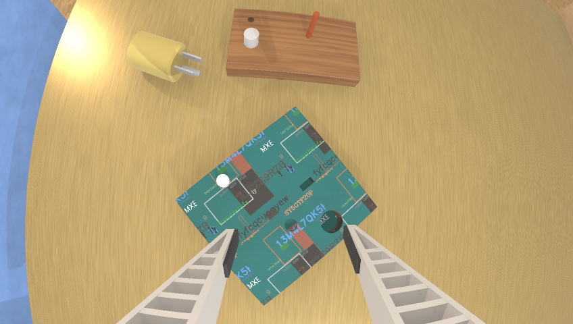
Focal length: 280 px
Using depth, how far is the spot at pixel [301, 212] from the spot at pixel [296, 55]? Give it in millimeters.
120
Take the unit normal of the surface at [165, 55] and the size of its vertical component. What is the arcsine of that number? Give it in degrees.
84
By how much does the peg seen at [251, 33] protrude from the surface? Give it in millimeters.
12
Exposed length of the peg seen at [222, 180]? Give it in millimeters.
8
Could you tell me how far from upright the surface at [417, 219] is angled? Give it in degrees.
90
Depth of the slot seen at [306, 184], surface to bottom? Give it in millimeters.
7
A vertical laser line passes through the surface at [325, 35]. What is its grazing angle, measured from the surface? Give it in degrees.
90
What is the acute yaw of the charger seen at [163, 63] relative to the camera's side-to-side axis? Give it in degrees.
21
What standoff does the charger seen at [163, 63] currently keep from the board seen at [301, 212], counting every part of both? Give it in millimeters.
65
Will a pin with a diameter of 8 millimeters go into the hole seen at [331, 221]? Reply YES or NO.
YES
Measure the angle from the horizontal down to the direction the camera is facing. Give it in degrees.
79
